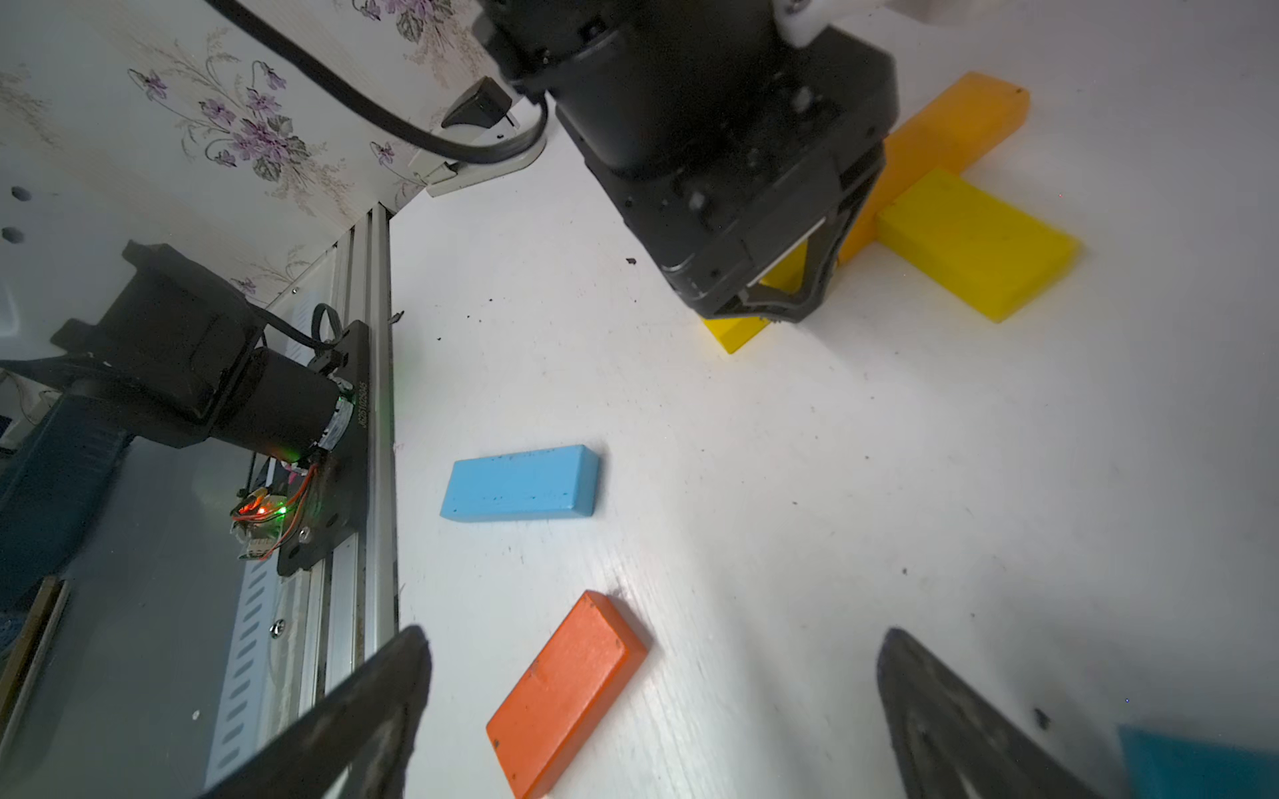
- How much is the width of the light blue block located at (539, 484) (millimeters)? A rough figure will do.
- 31 millimetres
